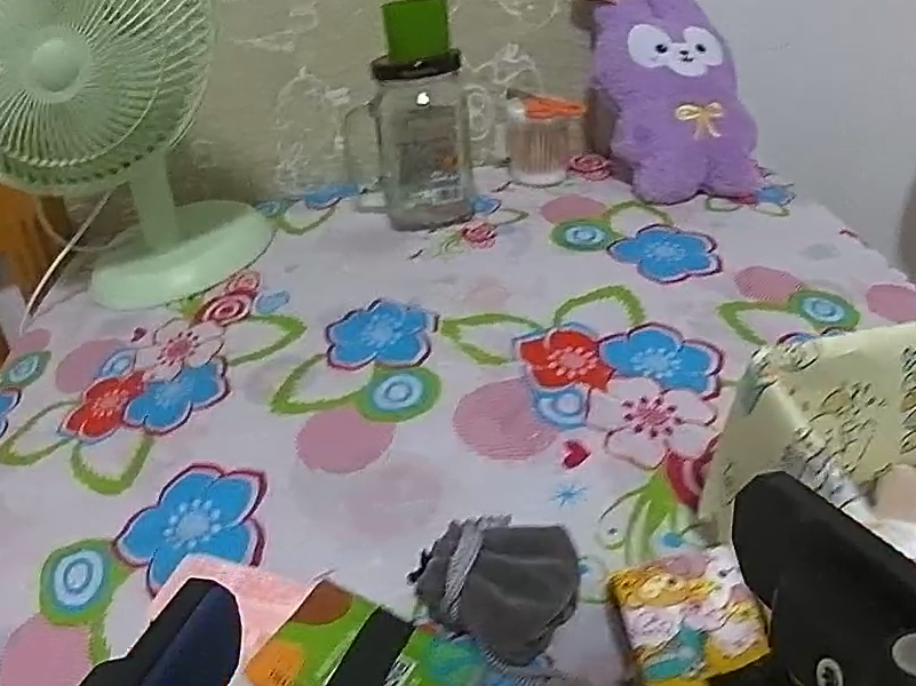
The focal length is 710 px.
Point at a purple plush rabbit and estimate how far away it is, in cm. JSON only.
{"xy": [675, 95], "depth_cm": 56.0}
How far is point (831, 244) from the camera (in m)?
0.524
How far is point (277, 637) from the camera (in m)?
0.231
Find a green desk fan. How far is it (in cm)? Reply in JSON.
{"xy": [86, 77], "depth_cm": 35.2}
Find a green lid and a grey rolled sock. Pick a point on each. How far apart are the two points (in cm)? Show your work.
Green lid: pixel (417, 31), depth: about 48.3 cm
Grey rolled sock: pixel (504, 588), depth: about 24.7 cm
Offset across the image: about 35.0 cm
Depth offset = 48.3 - 24.7 = 23.6 cm
Total distance = sqrt(offset across the image^2 + depth offset^2) = sqrt(35.0^2 + 23.6^2) = 42.2 cm
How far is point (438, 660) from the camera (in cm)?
23.1
